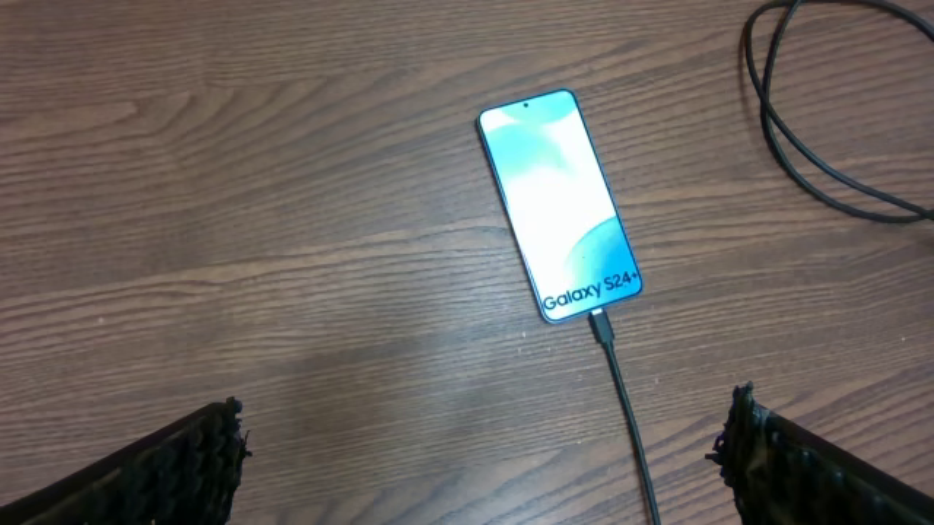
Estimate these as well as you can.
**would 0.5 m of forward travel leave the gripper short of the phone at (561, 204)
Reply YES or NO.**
NO

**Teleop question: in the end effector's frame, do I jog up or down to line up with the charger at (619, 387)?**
down

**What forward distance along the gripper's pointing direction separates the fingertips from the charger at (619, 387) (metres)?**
about 0.182 m

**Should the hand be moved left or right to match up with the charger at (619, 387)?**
right

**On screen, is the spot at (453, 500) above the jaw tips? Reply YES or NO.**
NO

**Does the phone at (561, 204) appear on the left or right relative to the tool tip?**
right

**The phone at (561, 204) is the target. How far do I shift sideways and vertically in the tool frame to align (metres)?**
0.065 m to the right, 0.037 m down

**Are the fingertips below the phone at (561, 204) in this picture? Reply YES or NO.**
YES

